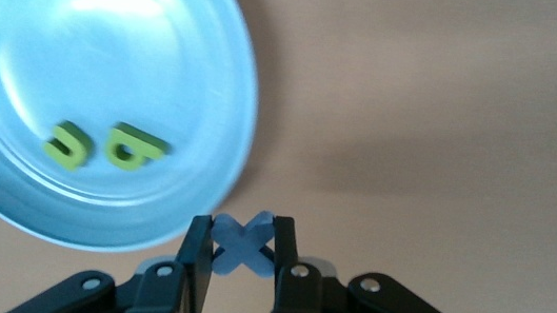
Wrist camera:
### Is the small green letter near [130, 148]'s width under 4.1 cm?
yep

